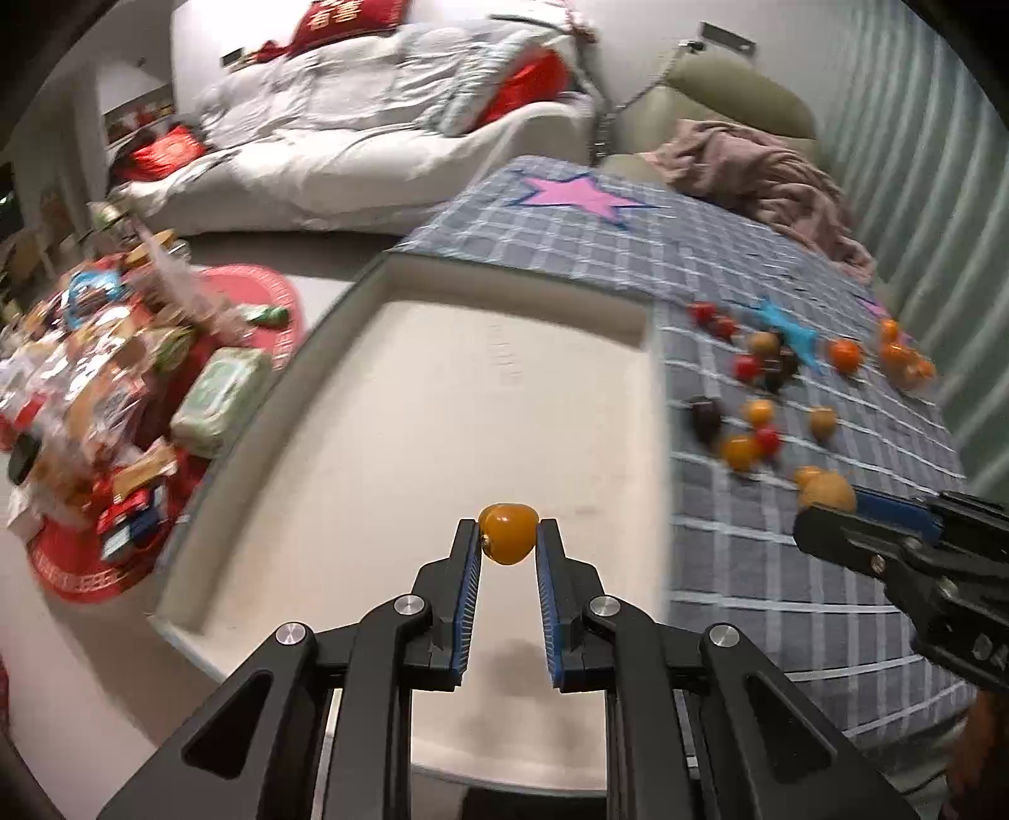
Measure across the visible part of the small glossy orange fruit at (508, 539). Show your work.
Physical span ≈ 2.0 cm
Endpoints: (508, 503), (508, 565)
Apparent span = 565 - 503 = 62 px
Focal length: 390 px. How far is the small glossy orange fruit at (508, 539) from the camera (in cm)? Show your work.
Depth = focal length × physical span / apparent span = 390 × 2.0 / 62 = 12.6 cm
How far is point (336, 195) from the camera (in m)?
1.018
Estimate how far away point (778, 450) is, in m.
0.223
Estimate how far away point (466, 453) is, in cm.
20.5
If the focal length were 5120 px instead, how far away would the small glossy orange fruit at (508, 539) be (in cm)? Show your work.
Depth = focal length × physical span / apparent span = 5120 × 2.0 / 62 = 165.2 cm
